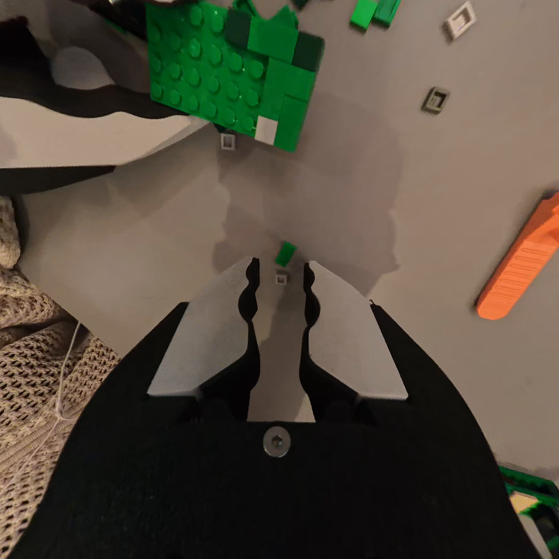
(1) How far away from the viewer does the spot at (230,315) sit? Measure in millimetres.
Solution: Approximately 87 mm.
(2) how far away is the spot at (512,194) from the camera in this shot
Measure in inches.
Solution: Approximately 4.6 in.
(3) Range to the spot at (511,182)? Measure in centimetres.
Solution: Approximately 11.4 cm.
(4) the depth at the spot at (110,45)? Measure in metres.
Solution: Approximately 0.123 m.
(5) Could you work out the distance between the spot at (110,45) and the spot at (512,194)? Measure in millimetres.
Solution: Approximately 219 mm.
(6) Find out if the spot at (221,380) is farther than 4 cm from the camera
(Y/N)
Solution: Y.
